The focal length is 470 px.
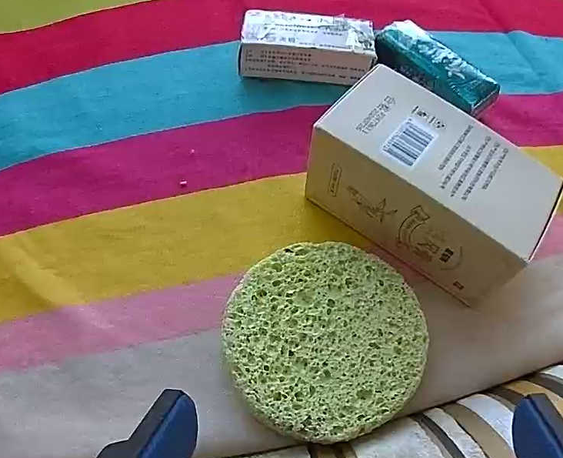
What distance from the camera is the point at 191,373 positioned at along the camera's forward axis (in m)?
0.179

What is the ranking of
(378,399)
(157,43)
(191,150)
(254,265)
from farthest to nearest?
(157,43)
(191,150)
(254,265)
(378,399)

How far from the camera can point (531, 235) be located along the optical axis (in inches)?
6.15

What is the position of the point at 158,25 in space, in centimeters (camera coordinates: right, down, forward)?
(-8.4, -13.3, 28.3)

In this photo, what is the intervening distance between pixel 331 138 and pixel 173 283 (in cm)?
8.8

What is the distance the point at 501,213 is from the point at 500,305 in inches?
2.24

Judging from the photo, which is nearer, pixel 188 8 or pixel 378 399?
pixel 378 399

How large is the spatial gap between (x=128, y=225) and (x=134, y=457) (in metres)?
0.141

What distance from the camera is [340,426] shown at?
0.156m

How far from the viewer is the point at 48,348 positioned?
181 millimetres

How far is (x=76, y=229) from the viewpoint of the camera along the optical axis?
0.209 metres

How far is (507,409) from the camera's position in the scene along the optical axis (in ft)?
0.508

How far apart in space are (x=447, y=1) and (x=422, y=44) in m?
0.115

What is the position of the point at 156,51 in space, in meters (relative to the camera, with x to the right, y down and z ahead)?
(-0.079, -0.108, 0.270)

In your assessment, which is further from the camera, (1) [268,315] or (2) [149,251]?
(2) [149,251]

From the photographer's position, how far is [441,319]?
19.2 centimetres

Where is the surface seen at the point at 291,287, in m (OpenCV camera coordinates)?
(0.004, 0.022, 0.182)

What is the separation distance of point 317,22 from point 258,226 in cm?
12.3

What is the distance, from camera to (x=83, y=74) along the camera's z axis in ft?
0.852

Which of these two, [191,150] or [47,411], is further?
[191,150]

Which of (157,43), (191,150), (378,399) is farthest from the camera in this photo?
(157,43)

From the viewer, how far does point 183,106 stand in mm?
247
